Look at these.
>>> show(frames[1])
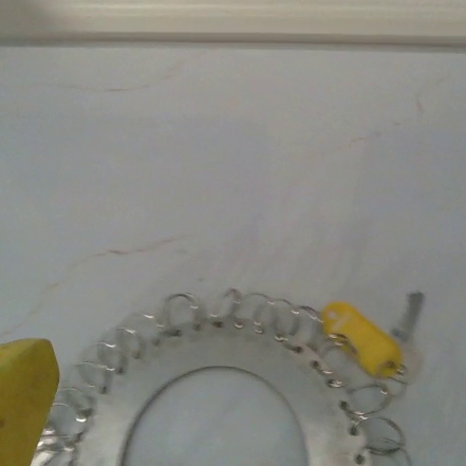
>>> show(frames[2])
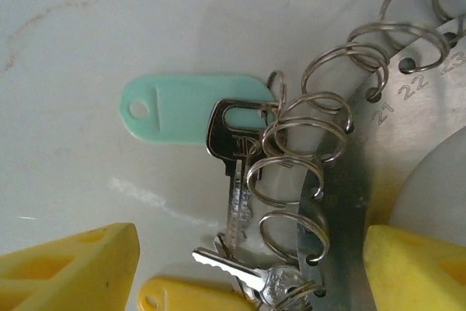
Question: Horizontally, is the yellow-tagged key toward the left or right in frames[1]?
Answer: right

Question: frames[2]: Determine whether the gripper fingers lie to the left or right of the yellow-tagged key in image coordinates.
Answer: right

